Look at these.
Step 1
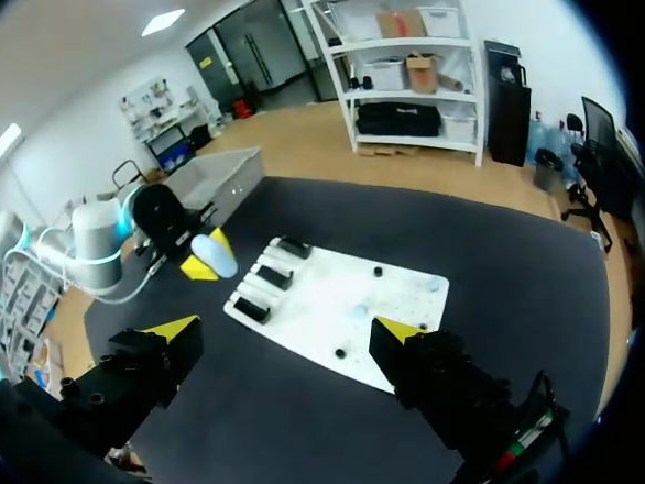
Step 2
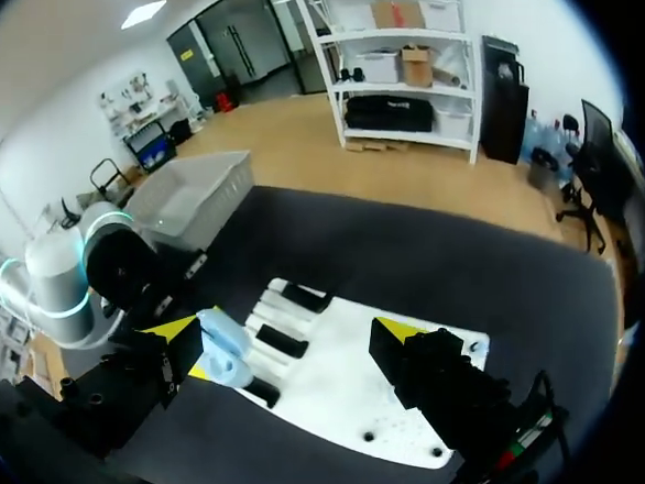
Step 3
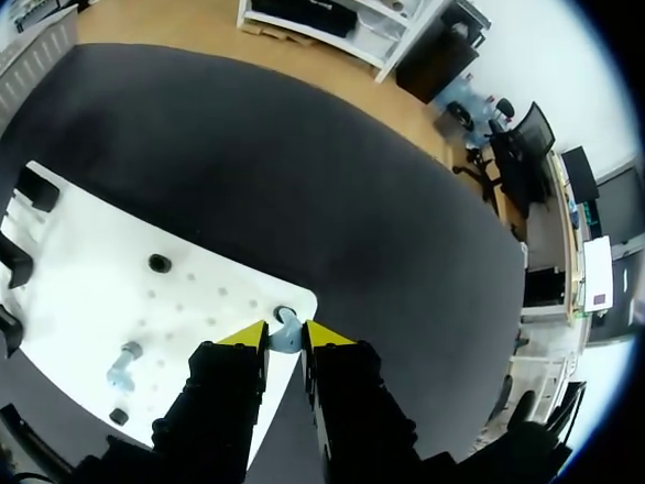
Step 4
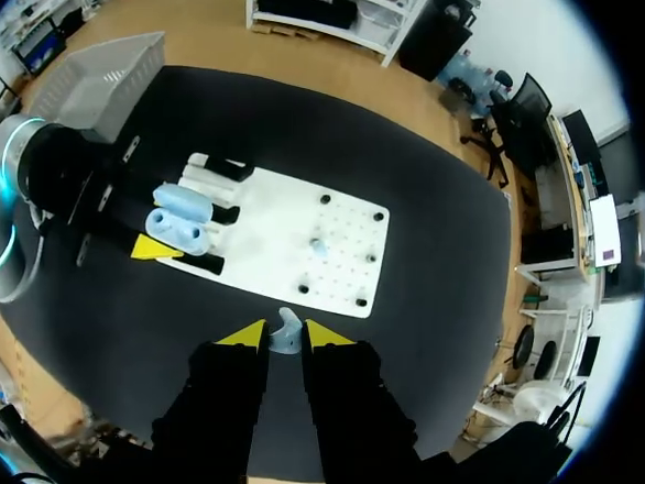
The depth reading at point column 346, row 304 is 0.300m.
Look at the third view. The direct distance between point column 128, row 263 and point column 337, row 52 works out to 1.886m.
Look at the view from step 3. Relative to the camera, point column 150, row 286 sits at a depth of 0.112m.
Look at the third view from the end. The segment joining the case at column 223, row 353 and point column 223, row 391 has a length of 0.164m.
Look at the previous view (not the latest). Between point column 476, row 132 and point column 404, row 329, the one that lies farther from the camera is point column 476, row 132.
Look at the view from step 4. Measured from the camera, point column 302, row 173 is 0.315m away.
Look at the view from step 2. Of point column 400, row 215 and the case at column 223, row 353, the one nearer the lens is the case at column 223, row 353.
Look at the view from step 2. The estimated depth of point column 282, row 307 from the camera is 0.287m.
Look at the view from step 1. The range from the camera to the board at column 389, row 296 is 0.290m.
